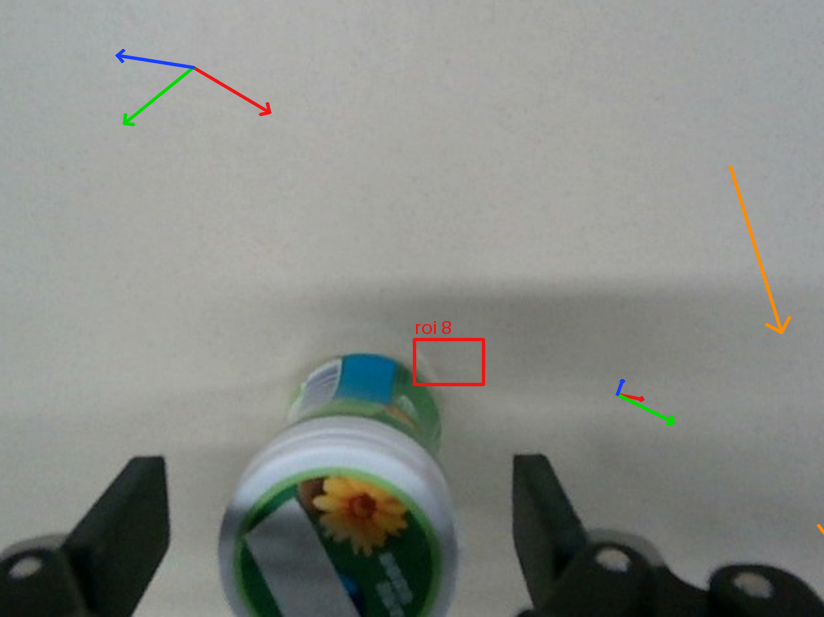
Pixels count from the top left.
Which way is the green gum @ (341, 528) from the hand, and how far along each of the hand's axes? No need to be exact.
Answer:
Left 0cm, down 1cm, back 1cm
